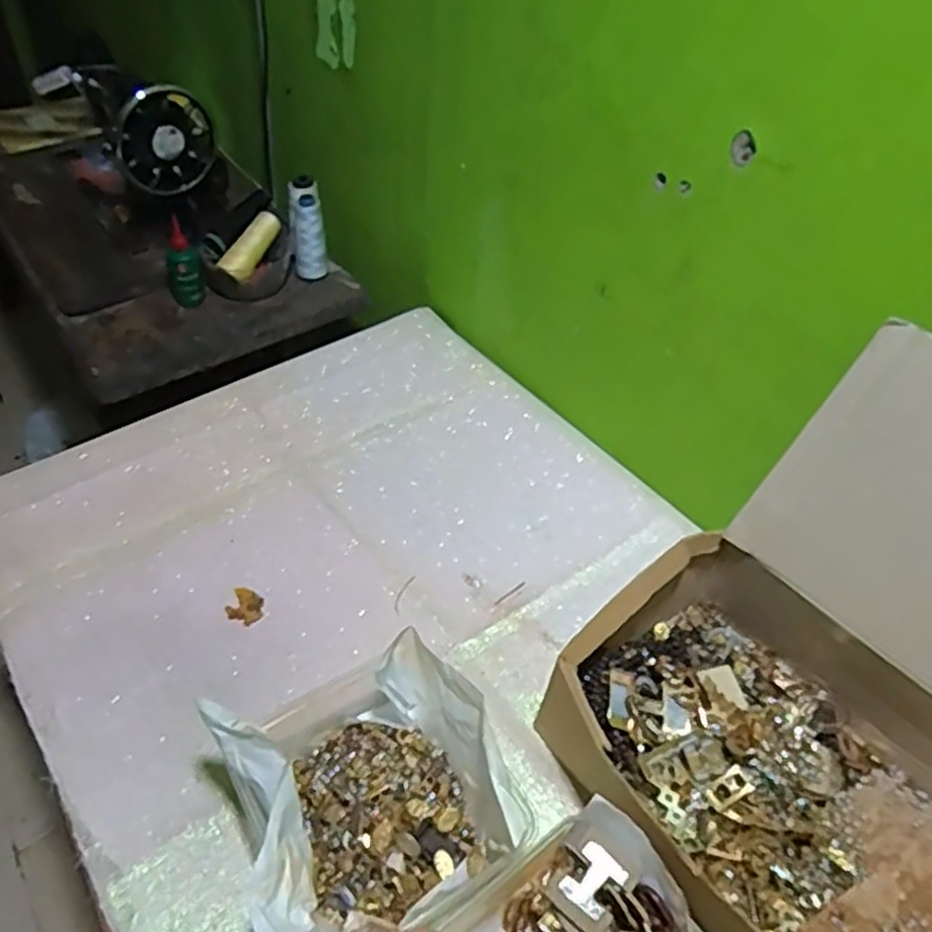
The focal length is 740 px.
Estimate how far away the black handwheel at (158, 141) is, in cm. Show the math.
Endpoints: (165, 84), (165, 197)
Actual span ≈ 14.8 cm
Span in the image = 197 - 84 = 113 px
Distance from the camera = focal length × actual span / span in the image = 740 × 14.8 / 113 = 96.9 cm
